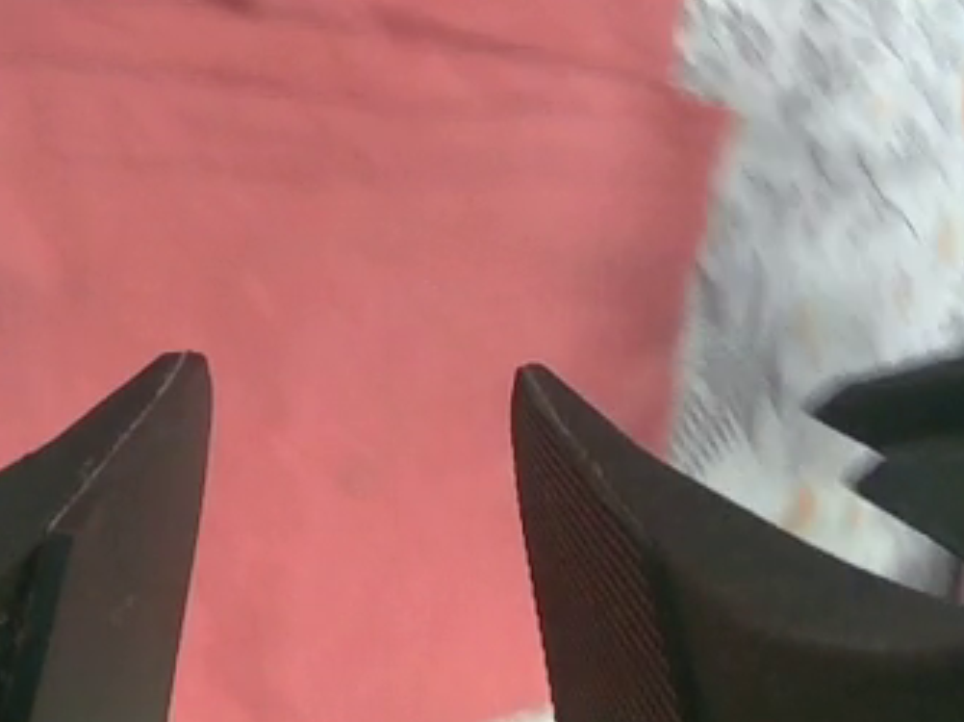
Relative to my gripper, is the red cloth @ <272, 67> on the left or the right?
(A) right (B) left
(B) left
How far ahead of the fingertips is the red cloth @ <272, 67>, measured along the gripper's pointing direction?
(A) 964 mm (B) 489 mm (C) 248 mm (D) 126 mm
(D) 126 mm
